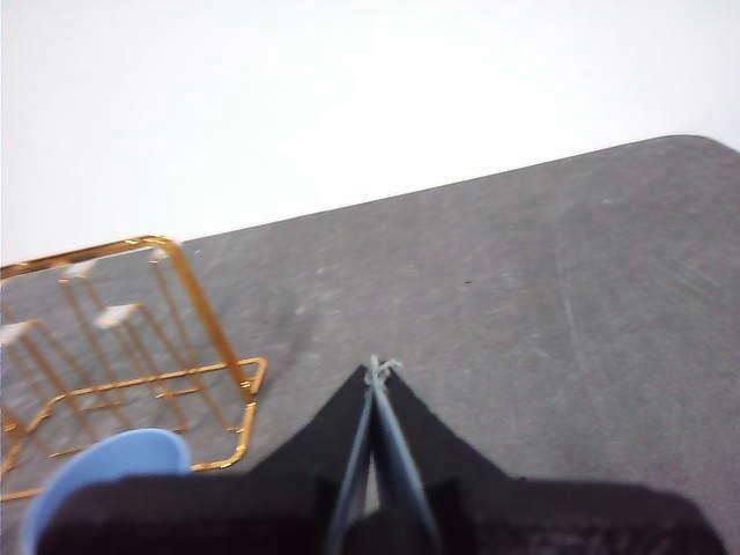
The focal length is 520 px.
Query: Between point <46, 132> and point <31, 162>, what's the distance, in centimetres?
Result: 5.6 cm
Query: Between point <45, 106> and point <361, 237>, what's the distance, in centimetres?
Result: 47.1 cm
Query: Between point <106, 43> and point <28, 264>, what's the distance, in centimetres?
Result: 44.2 cm
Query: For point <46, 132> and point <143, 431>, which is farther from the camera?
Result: Point <46, 132>
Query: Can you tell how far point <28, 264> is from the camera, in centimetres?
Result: 37.0 cm
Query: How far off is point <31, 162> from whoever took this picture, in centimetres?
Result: 75.8 cm
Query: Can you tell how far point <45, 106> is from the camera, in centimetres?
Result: 71.8 cm
